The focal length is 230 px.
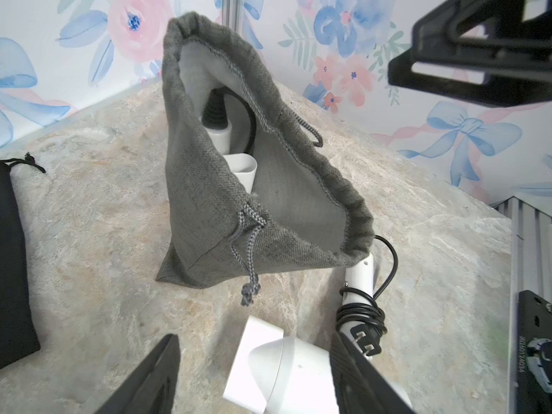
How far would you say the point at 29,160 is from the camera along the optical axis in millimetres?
300

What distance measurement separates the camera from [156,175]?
34.3 centimetres

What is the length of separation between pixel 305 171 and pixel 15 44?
43.7cm

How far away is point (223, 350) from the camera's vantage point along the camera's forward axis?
247mm

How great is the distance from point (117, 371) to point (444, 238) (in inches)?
19.25

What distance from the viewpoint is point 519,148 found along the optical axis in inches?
18.10

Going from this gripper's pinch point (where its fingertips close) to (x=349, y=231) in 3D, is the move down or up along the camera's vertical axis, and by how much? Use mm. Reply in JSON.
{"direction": "up", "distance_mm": 36}

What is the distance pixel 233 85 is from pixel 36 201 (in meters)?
0.321

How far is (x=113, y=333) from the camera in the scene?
22.9cm

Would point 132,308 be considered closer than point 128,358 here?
No

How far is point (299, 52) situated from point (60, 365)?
655 mm

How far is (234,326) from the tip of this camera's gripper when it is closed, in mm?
190

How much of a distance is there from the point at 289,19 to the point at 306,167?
511 mm

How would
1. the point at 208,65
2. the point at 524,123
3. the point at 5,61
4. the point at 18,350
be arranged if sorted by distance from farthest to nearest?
the point at 524,123
the point at 5,61
the point at 18,350
the point at 208,65

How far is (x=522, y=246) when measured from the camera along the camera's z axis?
44.1 cm

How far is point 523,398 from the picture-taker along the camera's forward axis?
0.297 m

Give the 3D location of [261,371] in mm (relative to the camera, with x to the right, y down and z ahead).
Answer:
(-14, 138, 204)

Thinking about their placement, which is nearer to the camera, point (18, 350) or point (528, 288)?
point (18, 350)

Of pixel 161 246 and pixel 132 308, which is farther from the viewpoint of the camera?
pixel 161 246

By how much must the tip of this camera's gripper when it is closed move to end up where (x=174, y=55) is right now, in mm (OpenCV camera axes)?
(-49, -131, 31)

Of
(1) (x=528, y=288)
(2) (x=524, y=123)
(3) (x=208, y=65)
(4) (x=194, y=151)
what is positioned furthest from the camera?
(2) (x=524, y=123)

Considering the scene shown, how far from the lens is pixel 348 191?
164 millimetres

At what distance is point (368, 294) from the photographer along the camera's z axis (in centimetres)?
27.7

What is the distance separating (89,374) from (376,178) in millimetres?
486

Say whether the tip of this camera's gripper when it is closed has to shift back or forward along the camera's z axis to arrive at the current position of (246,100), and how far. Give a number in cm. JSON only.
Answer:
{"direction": "forward", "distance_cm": 6.4}

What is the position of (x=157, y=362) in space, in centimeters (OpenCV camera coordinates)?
(-3.9, 4.7, 7.1)

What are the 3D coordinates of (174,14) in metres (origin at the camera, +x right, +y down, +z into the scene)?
(-0.209, -0.370, 0.463)
